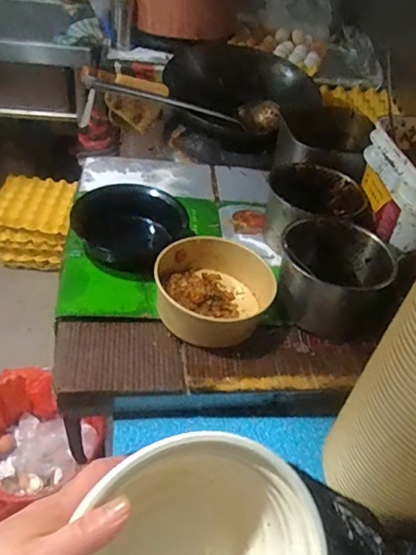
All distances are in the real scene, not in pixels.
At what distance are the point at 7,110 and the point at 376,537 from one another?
5.433 feet

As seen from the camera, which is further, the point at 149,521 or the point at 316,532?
the point at 149,521

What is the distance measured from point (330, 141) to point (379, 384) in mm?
607

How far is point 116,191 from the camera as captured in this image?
2.682ft

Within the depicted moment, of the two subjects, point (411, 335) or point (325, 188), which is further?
point (325, 188)

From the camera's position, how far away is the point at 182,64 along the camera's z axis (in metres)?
1.283

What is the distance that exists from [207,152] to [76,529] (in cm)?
106.4

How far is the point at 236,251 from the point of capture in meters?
0.734

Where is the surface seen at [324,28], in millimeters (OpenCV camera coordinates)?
(438, -942, 1883)

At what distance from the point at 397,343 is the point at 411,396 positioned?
4.9 cm

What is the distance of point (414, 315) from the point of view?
436 mm

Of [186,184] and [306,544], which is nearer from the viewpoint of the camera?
[306,544]

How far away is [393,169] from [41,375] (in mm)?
839

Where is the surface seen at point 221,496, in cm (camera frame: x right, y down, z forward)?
(1.0, 16.2, 37.1)

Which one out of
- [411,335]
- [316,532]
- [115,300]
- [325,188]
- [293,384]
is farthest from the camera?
[325,188]

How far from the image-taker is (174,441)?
0.986 ft

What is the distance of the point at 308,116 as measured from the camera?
97.3 cm

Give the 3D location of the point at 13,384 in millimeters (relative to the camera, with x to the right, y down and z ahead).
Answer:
(-440, 243, 1137)

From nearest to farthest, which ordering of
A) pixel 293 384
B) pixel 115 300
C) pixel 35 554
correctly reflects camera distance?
pixel 35 554 → pixel 293 384 → pixel 115 300

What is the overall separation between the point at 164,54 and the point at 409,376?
1456 mm

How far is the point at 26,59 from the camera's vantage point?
4.719 feet

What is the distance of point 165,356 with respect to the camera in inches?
25.28

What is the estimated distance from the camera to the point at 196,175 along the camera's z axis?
3.186ft
